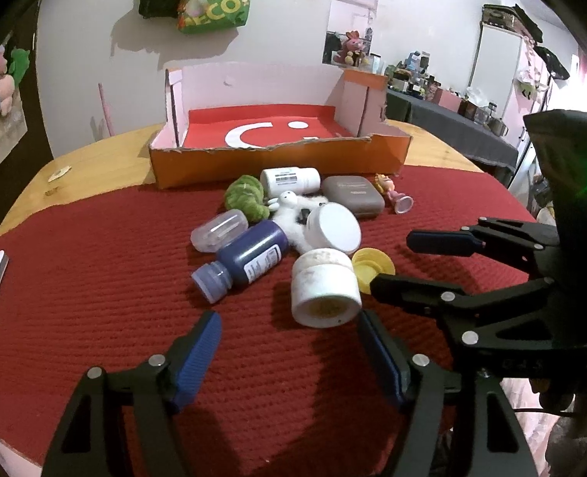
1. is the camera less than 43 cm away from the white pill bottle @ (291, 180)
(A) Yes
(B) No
A
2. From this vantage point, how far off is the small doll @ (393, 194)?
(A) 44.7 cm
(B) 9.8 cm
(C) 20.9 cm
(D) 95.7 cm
C
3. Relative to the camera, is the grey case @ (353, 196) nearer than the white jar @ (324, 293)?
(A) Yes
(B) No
B
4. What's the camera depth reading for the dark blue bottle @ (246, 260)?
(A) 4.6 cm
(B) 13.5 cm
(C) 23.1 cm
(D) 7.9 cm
B
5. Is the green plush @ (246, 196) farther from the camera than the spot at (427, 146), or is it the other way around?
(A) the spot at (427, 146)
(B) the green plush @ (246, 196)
A
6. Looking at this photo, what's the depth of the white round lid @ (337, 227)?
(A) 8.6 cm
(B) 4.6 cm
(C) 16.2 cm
C
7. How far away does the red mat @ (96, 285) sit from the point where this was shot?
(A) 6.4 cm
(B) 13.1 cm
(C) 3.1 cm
B
